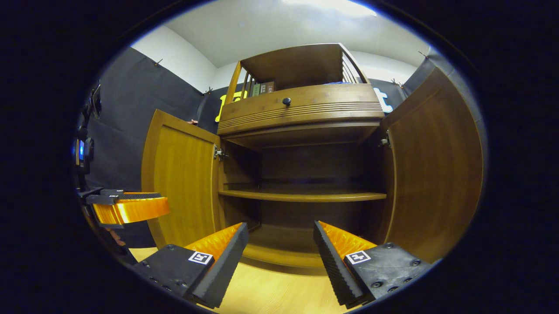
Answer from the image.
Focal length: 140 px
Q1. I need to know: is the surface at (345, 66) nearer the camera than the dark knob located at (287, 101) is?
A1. no

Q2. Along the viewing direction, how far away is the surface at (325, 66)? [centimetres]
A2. 60.4 centimetres

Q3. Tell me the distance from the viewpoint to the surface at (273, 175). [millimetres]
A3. 702 millimetres

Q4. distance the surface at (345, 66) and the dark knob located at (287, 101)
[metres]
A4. 0.523 metres

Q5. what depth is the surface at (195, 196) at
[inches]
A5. 13.9 inches

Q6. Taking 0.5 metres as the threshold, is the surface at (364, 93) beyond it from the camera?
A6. no

